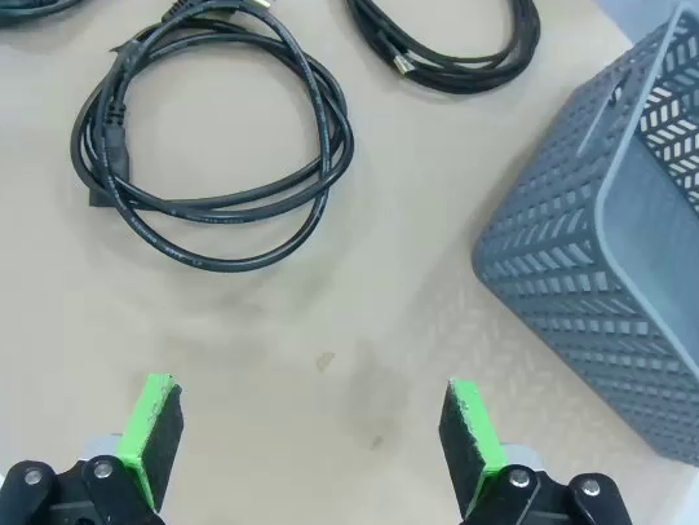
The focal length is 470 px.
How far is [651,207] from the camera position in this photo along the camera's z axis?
336 millimetres

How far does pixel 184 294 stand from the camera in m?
0.249

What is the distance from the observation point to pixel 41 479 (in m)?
0.079

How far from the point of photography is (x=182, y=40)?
0.251m

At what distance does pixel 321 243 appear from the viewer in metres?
0.271

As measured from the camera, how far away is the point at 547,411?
0.295 metres

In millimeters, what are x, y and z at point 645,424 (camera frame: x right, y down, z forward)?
(220, 121, 286)

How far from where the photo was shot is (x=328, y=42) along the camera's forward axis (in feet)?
0.938

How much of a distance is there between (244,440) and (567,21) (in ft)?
1.346

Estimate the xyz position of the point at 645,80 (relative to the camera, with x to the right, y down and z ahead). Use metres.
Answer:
(0.150, -0.092, 0.192)

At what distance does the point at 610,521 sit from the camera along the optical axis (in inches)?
2.85

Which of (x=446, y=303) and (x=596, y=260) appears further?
(x=446, y=303)

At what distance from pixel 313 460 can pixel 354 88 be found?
0.230 meters

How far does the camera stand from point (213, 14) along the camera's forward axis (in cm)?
26.4

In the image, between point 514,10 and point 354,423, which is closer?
point 354,423

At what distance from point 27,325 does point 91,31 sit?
0.189 meters

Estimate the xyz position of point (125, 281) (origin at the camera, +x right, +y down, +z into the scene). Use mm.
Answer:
(-125, 11, 242)

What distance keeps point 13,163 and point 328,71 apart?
0.674ft

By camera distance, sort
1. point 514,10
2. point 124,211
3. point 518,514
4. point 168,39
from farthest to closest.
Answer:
point 514,10
point 168,39
point 124,211
point 518,514

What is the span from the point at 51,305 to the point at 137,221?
83 mm

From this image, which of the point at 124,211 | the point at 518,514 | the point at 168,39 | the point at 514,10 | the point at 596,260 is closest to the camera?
the point at 518,514

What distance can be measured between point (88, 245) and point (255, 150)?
0.368 ft
